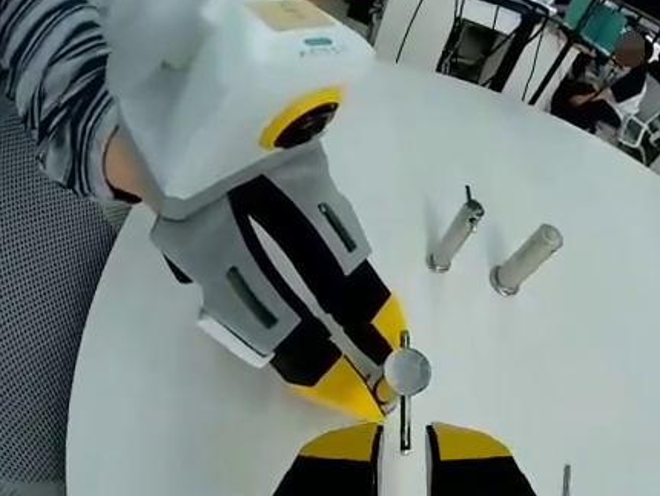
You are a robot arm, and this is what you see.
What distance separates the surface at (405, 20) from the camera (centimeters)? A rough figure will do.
153 cm, roughly.

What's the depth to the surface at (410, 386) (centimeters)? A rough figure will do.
About 11 cm from the camera.

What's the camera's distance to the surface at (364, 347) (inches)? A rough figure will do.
6 in from the camera.

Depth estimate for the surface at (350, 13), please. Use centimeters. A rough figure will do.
That's 268 cm.

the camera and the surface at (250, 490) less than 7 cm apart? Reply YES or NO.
NO

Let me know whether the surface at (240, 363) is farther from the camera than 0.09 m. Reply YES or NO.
YES

